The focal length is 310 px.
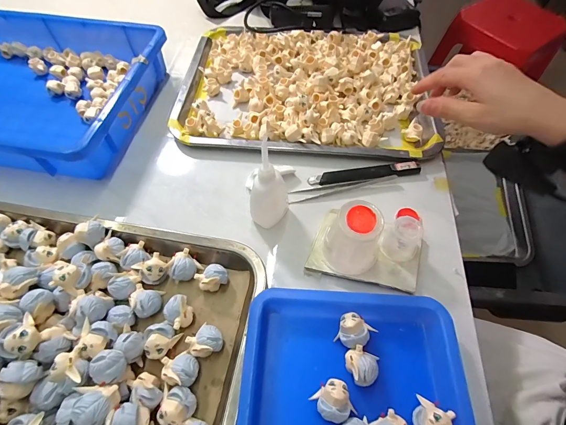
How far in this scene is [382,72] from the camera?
0.452 metres

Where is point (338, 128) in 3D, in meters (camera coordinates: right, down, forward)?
(0.070, -0.107, 0.392)

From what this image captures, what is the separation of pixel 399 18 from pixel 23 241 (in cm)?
62.7

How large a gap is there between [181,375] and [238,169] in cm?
23.0

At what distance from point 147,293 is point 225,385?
105mm

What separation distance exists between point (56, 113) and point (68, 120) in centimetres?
2.4

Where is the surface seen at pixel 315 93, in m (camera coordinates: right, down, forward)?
(0.044, -0.162, 0.421)

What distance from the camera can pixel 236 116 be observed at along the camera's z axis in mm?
432

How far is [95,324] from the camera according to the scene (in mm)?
248

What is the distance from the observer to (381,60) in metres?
0.462

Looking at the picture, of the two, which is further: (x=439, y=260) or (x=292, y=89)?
(x=292, y=89)

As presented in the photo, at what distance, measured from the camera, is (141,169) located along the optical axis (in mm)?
389

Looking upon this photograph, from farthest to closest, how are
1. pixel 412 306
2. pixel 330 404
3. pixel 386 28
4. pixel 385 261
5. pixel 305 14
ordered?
pixel 386 28 → pixel 305 14 → pixel 385 261 → pixel 412 306 → pixel 330 404

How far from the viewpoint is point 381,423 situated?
23.3 centimetres

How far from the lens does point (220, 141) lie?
38.8 cm

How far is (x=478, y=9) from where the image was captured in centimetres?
106.4

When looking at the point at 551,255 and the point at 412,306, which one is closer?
the point at 412,306

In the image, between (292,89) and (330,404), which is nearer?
(330,404)

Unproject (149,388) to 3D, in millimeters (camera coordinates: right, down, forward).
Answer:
(-102, 134, 236)

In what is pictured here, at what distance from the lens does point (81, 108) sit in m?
0.409

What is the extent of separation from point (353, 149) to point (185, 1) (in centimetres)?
44.6

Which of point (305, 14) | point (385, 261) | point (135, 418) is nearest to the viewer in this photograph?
point (135, 418)

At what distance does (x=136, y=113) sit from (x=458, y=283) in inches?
17.27
